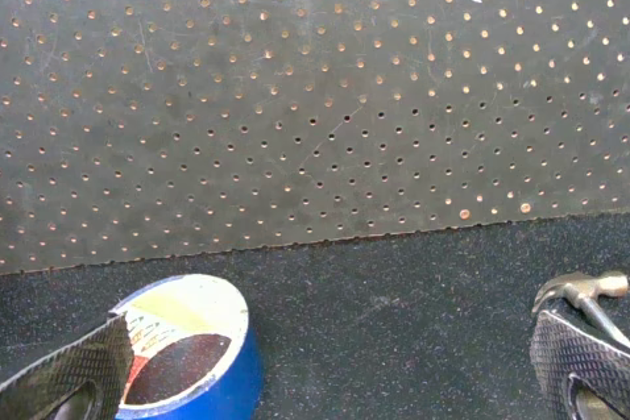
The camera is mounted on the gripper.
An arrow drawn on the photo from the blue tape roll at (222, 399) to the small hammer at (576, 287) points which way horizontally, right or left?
right

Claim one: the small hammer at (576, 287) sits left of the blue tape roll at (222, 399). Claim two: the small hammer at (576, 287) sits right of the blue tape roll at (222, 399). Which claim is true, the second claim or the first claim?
the second claim

